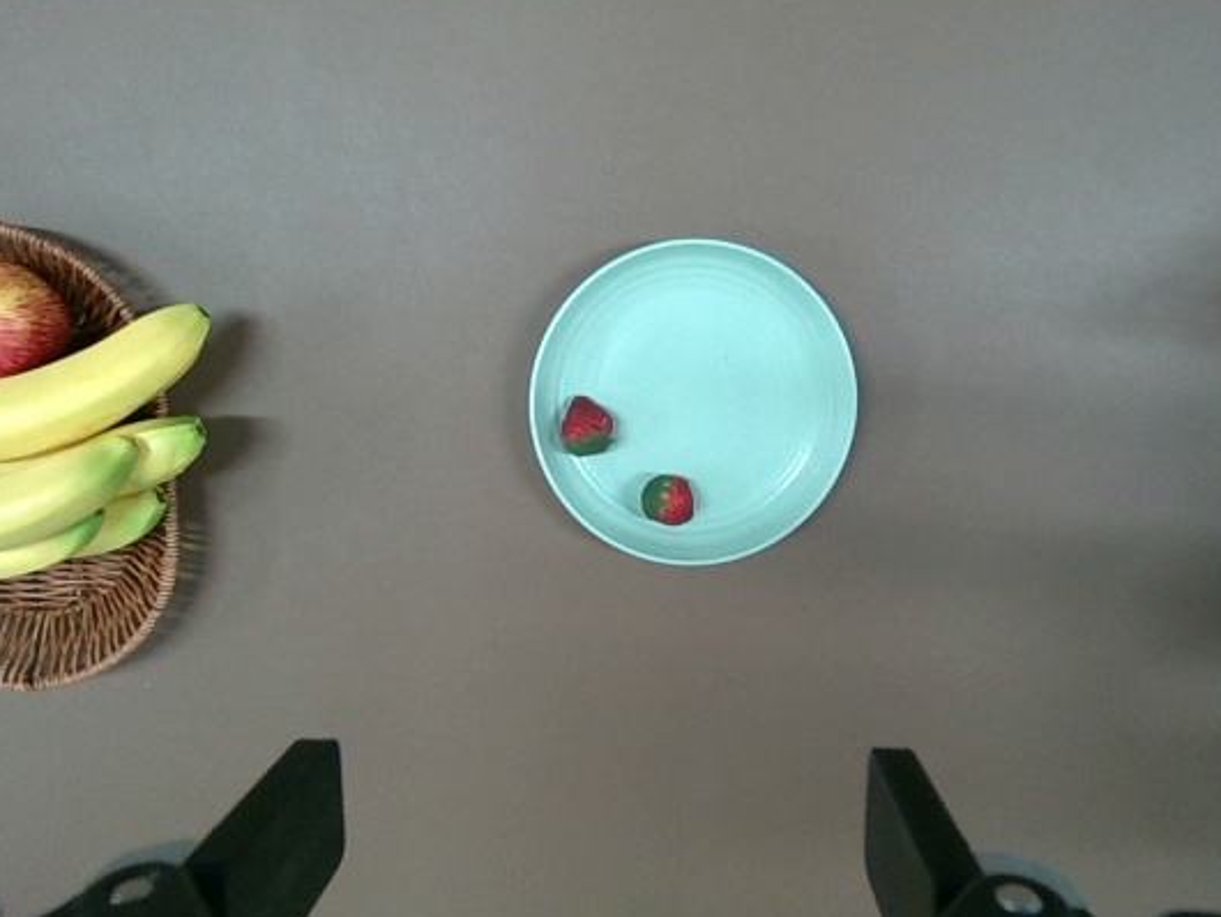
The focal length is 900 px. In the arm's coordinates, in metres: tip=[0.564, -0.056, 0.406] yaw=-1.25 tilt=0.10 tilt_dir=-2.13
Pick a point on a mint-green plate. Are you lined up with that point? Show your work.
Mint-green plate: at (717, 360)
Going straight down, the gripper lands at: (603, 455)
Offset right in the image ≈ 0.073 m
Offset up in the image ≈ 0.057 m
Image right, in the arm's axes = (cos(yaw), sin(yaw)) = (cos(-1.25), sin(-1.25)) = (0.315, -0.949)
Image up, in the arm's axes = (-sin(yaw), cos(yaw)) = (0.949, 0.315)
Move = offset right × image right + offset up × image up = 0.073 × (0.315, -0.949) + 0.057 × (0.949, 0.315) = (0.077, -0.051) m
Target = tip + move = (0.564, -0.056) + (0.077, -0.051) = (0.641, -0.107) m
Distance to move = √(0.077² + (-0.051)²) = 0.092 m
Lined up (within 0.02 m)? 0.092 ≥ 0.02, so no
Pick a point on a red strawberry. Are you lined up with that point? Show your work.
Red strawberry: at (590, 422)
Going straight down, the gripper lands at: (603, 455)
Offset right in the image ≈ -0.007 m
Offset up in the image ≈ 0.023 m
Image right, in the arm's axes = (cos(yaw), sin(yaw)) = (cos(-1.25), sin(-1.25)) = (0.315, -0.949)
Image up, in the arm's axes = (-sin(yaw), cos(yaw)) = (0.949, 0.315)
Move = offset right × image right + offset up × image up = -0.007 × (0.315, -0.949) + 0.023 × (0.949, 0.315) = (0.020, 0.014) m
Target = tip + move = (0.564, -0.056) + (0.020, 0.014) = (0.584, -0.042) m
Distance to move = √(0.020² + 0.014²) = 0.024 m
Lined up (within 0.02 m)? 0.024 ≥ 0.02, so no
